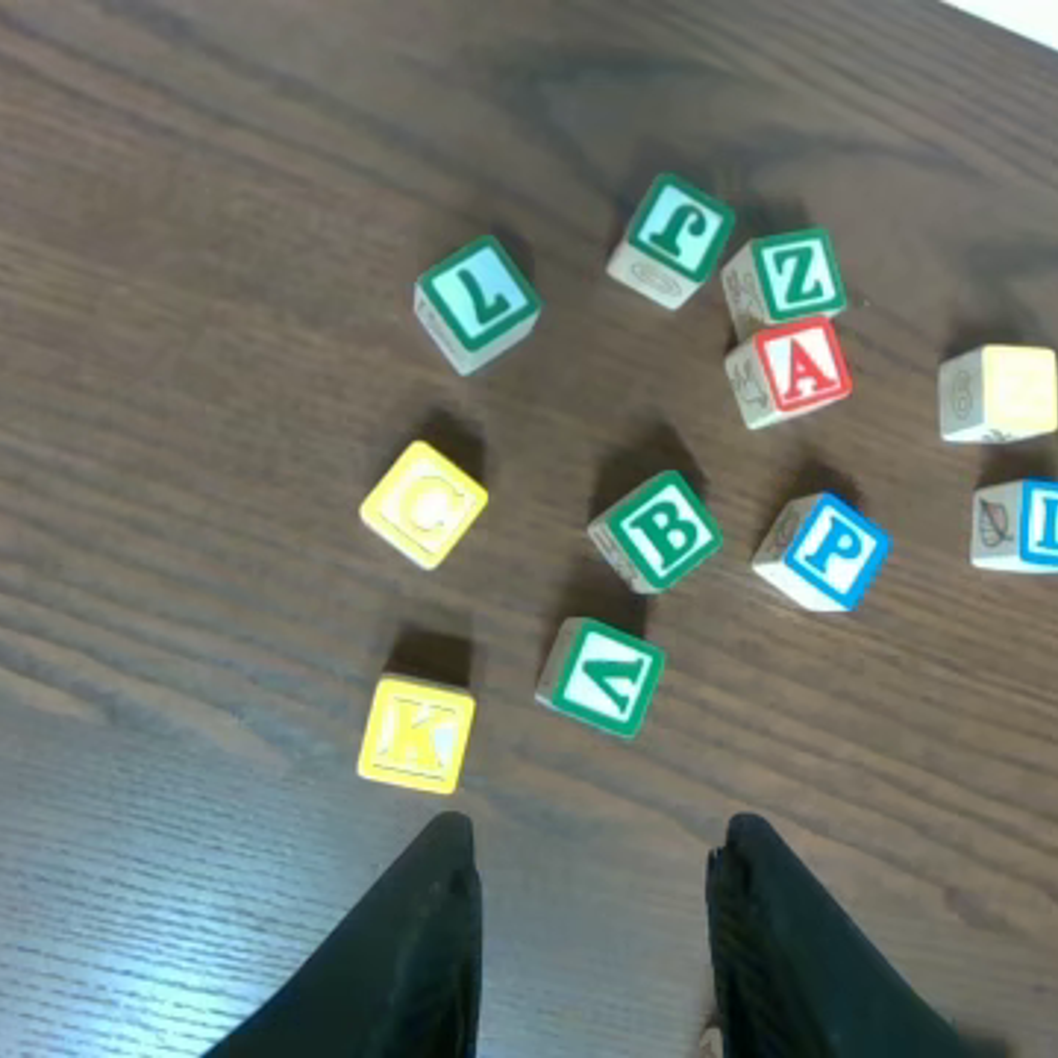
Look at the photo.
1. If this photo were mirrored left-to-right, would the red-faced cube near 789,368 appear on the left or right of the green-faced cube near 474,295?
left
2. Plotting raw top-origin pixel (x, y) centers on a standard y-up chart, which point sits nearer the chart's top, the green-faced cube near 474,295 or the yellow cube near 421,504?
the yellow cube
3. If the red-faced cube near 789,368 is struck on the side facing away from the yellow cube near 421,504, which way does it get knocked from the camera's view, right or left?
left
